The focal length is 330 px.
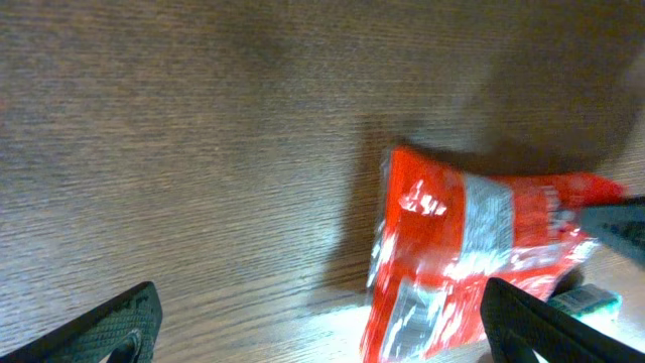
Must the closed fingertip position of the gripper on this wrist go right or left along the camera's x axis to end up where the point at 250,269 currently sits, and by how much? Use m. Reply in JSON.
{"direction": "left", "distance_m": 0.032}

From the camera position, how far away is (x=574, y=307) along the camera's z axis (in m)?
0.239

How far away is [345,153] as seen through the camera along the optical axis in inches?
5.71

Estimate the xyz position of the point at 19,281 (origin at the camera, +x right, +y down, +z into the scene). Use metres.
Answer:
(-0.107, 0.035, 0.114)

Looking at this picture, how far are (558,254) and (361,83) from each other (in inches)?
6.01

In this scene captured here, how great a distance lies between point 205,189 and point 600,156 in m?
0.251

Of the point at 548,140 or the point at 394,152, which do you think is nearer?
the point at 394,152

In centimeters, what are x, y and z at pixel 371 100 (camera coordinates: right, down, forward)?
(2.1, -3.5, 14.1)

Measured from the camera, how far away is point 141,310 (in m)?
0.086

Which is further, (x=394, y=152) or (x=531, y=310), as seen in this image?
(x=394, y=152)

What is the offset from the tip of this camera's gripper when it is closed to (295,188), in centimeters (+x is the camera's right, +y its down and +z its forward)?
(-1.1, -3.1, 4.7)

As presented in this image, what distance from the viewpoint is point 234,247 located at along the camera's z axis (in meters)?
0.141

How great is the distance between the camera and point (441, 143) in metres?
0.164

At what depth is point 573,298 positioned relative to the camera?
0.247 meters

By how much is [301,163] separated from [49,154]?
0.087 m

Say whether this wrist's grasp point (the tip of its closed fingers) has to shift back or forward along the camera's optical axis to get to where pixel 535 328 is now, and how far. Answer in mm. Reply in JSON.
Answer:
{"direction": "back", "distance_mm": 23}

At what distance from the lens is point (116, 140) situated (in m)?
0.111

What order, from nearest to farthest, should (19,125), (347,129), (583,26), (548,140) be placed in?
(19,125)
(347,129)
(583,26)
(548,140)

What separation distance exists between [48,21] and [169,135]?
4.5 centimetres

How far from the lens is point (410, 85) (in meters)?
0.146

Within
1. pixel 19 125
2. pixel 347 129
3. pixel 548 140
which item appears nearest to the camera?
pixel 19 125

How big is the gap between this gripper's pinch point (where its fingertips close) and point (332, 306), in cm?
8.5

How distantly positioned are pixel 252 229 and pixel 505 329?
98 millimetres

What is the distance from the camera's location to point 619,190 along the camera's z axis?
196 mm

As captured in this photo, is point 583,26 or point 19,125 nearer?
point 19,125

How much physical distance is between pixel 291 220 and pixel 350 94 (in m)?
0.060

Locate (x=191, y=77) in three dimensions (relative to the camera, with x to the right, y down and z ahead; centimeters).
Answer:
(-4.6, -3.6, 11.3)
